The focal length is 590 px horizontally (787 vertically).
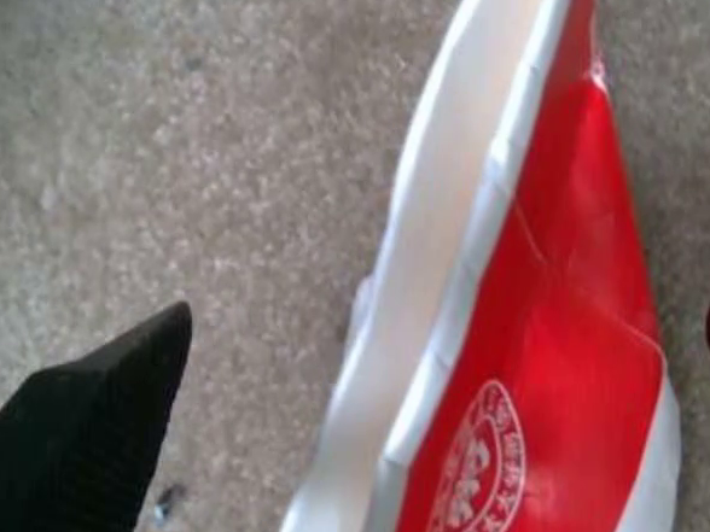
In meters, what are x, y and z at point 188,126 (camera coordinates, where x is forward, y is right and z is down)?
(0.193, -0.052, -0.033)

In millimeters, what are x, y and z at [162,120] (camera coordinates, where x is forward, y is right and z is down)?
(195, -61, -35)

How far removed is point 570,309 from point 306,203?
0.084 metres

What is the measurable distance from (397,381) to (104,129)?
14.3cm

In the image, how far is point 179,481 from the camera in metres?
0.194

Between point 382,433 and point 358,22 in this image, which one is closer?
point 382,433

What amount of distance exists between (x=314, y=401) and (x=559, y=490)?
0.078 m

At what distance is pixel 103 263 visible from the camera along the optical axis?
0.656ft

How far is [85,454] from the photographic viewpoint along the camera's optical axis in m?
0.084

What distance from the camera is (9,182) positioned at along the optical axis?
207 mm

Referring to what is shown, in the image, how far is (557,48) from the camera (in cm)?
10.1

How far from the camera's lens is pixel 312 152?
185 mm

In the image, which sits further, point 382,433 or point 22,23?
point 22,23

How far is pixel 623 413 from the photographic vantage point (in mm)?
142

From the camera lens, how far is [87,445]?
8.4cm

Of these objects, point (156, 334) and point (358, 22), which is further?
point (358, 22)

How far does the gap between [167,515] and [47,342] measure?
0.060 metres

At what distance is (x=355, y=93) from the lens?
0.182 metres

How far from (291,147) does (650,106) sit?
105 millimetres

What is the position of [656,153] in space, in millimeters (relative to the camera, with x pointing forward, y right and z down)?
(161, 84, -24)

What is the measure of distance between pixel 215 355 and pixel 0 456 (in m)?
0.113

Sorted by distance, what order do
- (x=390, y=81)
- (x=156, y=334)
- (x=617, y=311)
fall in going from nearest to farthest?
(x=156, y=334) < (x=617, y=311) < (x=390, y=81)

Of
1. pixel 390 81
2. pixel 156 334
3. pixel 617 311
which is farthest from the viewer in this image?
pixel 390 81
